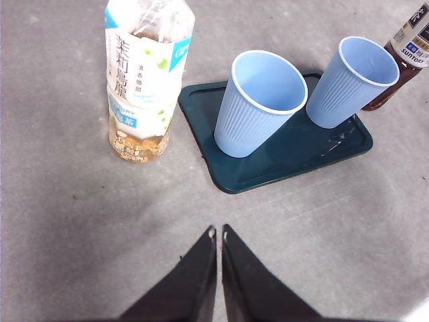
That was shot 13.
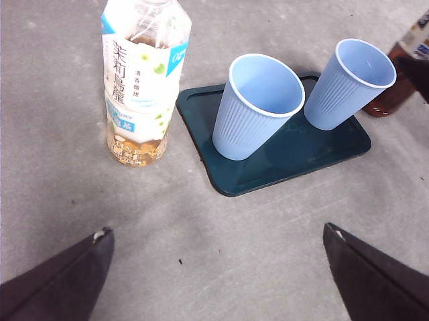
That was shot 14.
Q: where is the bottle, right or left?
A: left
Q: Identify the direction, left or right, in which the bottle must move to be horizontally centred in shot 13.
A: left
